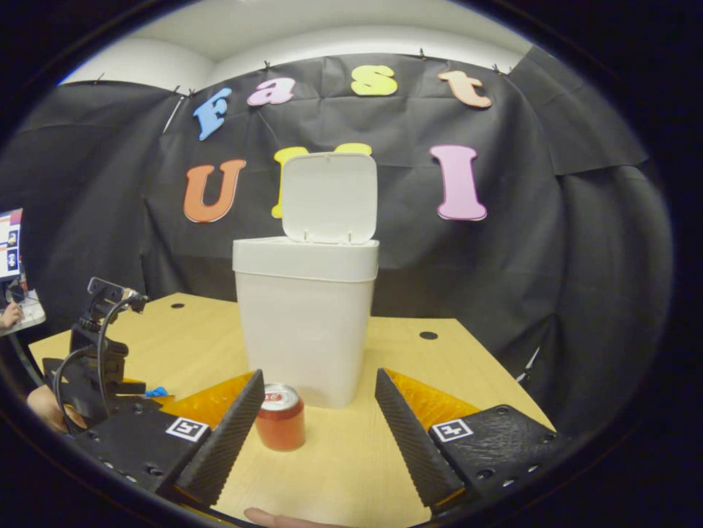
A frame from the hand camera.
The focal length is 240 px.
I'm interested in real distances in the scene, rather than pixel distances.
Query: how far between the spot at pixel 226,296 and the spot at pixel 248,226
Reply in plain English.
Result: Going straight from the spot at pixel 226,296 to the spot at pixel 248,226 covers 0.328 m.
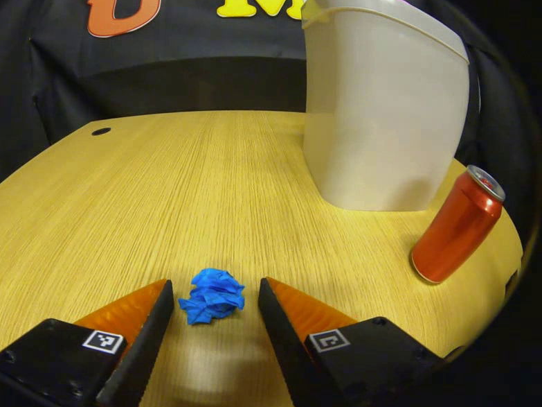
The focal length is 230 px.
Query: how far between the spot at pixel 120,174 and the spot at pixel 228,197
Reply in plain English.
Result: Going straight from the spot at pixel 120,174 to the spot at pixel 228,197 covers 0.153 m.
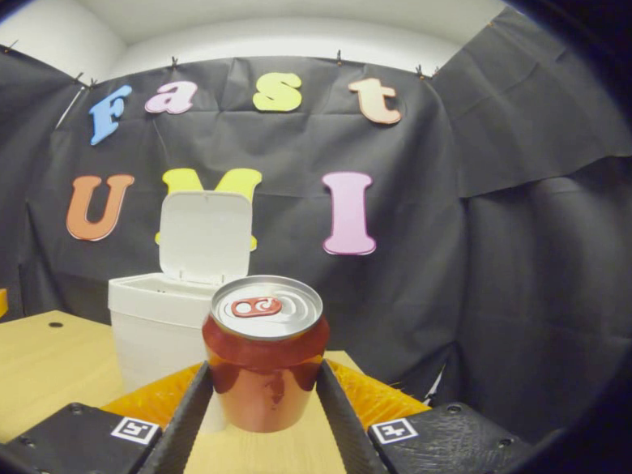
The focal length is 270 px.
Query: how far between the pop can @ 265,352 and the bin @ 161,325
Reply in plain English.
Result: Going straight from the pop can @ 265,352 to the bin @ 161,325 covers 0.273 m.
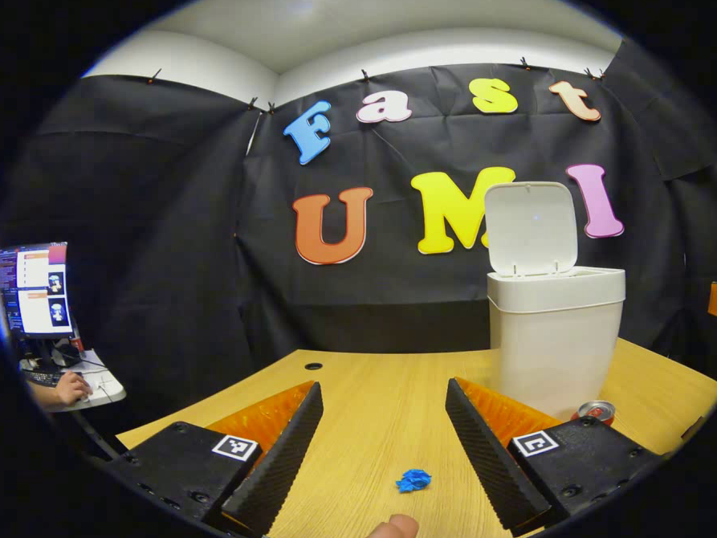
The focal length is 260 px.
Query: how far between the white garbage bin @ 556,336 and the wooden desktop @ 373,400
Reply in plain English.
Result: Going straight from the white garbage bin @ 556,336 to the wooden desktop @ 373,400 covers 0.332 m.
